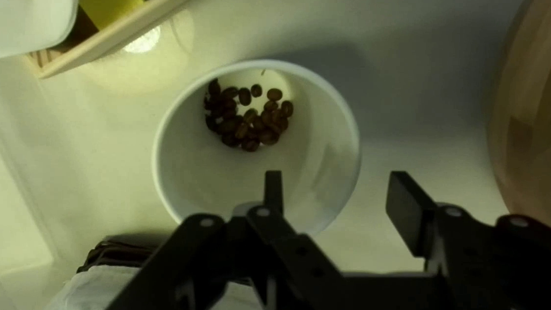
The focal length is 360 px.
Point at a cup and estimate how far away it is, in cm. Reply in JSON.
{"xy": [182, 170], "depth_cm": 18.2}
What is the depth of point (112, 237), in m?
0.288
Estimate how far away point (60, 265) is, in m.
0.294
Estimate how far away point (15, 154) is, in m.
0.256
